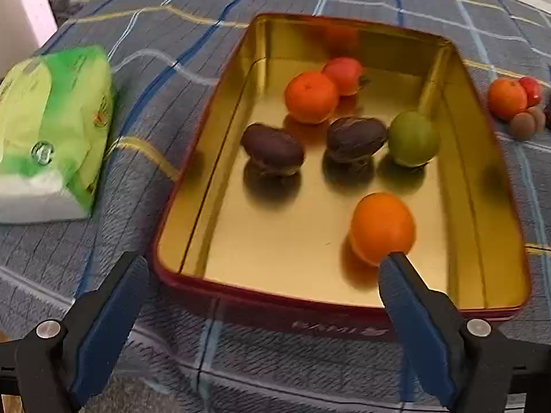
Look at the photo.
How long does the dark brown fruit near (271, 147) measure from end to end (mm)? A rough figure will do. Answer: ~39 mm
Of the two, the red fruit near (344, 69) and the green tissue pack near (36, 149), which one is farther back? Answer: the red fruit
Looking at the picture, what's the actual width of the dark brown fruit near (271, 147) (mm)? A rough figure will do. Answer: ~27 mm
